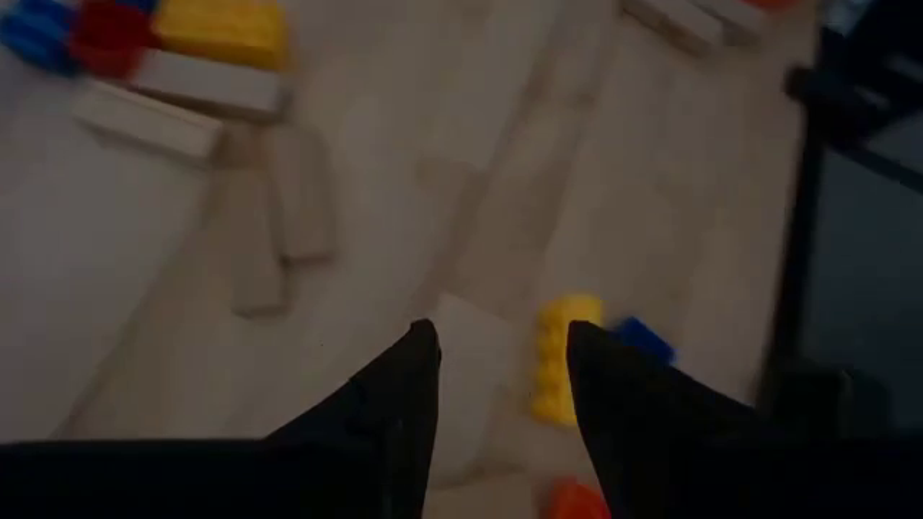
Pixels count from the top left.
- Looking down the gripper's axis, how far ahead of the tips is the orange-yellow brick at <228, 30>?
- About 19.3cm
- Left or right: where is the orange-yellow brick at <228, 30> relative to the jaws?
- Left
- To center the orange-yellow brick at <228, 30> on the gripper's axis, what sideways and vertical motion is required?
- 14.4cm to the left / 9.0cm up
